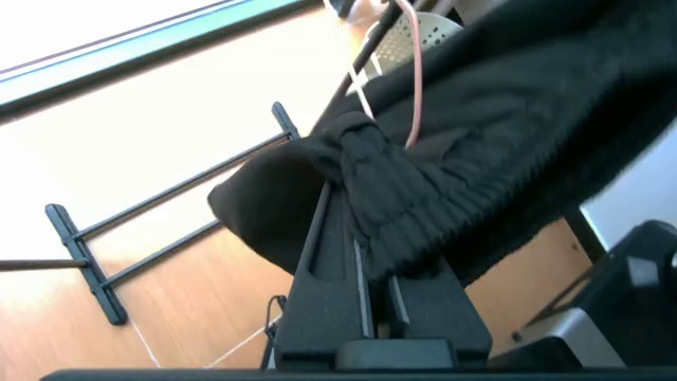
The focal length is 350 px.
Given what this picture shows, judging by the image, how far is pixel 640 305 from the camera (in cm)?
43.2

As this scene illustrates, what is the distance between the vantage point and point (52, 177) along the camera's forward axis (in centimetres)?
109.0

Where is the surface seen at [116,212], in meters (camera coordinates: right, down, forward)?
(-0.697, 0.064, 1.108)

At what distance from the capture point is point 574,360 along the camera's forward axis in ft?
1.310

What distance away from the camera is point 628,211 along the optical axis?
1.318 meters

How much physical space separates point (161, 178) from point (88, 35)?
540mm

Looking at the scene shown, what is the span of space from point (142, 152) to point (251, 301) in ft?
2.026

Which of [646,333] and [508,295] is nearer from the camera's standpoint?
[646,333]

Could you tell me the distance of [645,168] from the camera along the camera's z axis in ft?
3.927

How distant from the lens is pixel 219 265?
45.40 inches

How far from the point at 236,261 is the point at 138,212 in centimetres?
35.5

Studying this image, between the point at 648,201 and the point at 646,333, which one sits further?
the point at 648,201

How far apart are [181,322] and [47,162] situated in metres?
0.663

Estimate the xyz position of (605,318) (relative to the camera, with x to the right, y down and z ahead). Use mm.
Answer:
(333, 154, 422)

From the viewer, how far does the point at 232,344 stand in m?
1.110

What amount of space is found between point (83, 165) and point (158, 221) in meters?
0.299

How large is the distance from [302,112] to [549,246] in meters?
1.223

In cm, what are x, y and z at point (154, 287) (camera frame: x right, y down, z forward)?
(-56.8, 30.1, 109.5)

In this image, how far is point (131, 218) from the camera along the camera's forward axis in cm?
111.7

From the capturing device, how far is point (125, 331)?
3.444 feet
